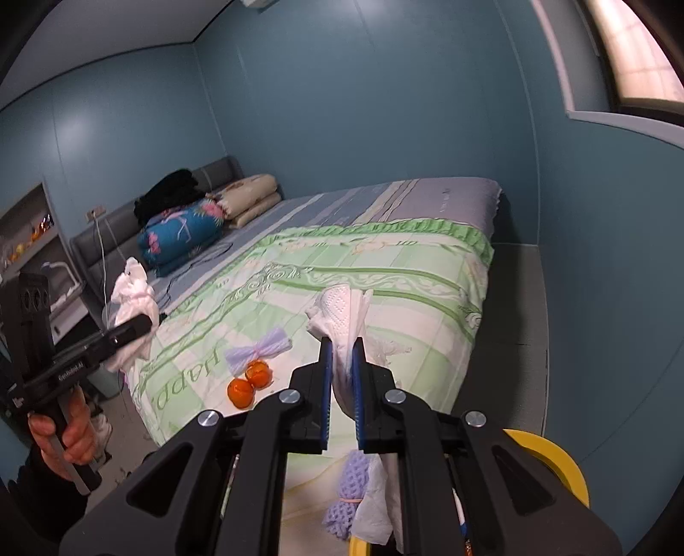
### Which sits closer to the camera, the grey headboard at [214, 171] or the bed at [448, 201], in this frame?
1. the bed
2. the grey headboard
1

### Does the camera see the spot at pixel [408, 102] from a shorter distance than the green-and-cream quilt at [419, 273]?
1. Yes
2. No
2

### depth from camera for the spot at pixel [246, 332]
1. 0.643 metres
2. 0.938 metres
1

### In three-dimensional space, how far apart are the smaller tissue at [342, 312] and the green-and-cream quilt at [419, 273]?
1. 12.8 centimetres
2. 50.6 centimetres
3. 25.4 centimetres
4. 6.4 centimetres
2

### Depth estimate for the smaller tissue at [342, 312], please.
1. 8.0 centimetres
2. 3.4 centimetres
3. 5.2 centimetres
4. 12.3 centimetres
4

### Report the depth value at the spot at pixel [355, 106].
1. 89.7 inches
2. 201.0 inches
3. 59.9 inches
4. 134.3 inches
3

